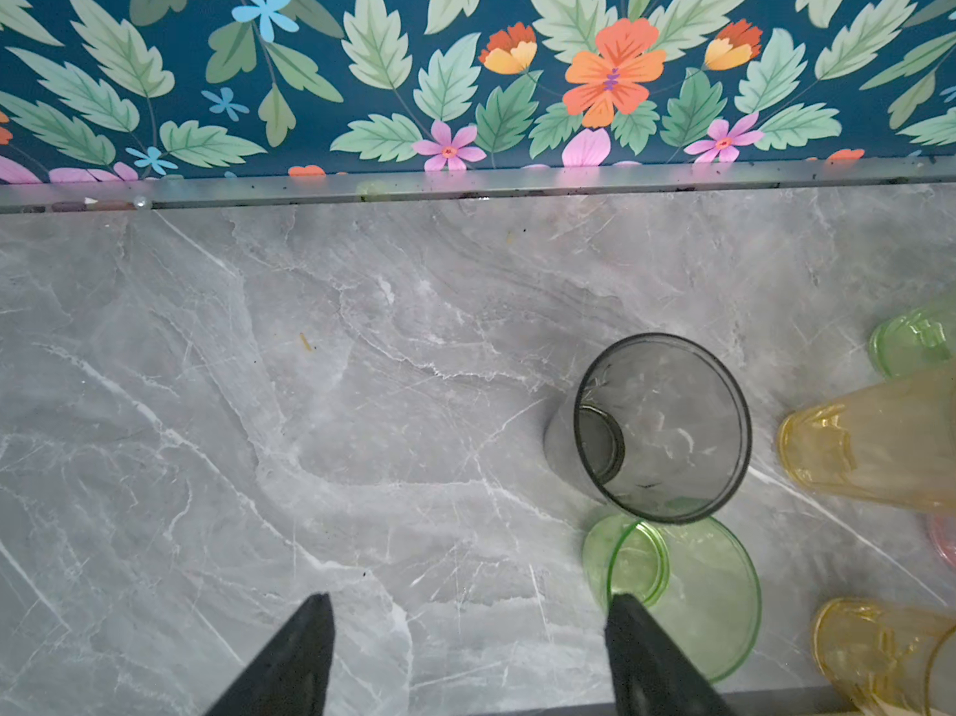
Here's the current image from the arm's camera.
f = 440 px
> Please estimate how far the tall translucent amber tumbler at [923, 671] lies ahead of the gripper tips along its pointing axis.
7.5 centimeters
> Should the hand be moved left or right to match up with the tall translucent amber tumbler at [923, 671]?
Right
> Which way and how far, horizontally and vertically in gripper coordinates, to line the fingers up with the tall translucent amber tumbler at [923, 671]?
24.0 centimeters right, 14.7 centimeters down
